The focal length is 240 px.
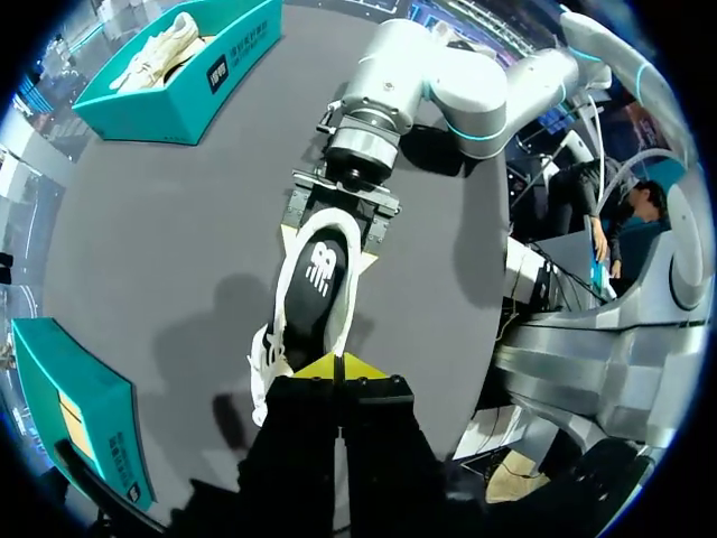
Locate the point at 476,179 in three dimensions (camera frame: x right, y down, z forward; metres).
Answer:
(0.255, -0.178, 0.407)

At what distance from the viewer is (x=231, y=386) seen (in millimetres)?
274

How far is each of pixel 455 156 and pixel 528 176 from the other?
176.4cm

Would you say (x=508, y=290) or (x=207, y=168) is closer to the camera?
(x=207, y=168)

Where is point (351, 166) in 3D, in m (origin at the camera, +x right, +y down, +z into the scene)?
(0.001, -0.096, 0.210)

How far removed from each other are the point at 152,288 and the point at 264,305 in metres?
0.182

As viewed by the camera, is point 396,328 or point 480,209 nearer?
point 396,328

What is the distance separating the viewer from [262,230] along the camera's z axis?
30.6cm

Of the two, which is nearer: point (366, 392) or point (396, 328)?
point (366, 392)

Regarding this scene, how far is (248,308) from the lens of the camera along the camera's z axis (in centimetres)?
29.2

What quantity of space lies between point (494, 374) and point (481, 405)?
4.80 inches

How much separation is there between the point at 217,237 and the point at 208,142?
16.6cm

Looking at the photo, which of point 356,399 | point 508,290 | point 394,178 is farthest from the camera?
point 508,290

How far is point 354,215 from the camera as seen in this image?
340mm

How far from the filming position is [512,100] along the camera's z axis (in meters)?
0.208

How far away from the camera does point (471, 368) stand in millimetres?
364

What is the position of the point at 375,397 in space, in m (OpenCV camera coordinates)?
(0.009, 0.046, 0.075)

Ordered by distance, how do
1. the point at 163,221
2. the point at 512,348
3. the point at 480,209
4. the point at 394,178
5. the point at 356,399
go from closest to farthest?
the point at 356,399 → the point at 163,221 → the point at 394,178 → the point at 480,209 → the point at 512,348

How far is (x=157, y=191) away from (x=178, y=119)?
0.394 feet

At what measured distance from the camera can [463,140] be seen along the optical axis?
0.933ft

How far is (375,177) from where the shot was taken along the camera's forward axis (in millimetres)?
224

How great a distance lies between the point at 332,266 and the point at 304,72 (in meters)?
0.398

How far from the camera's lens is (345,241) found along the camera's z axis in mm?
286
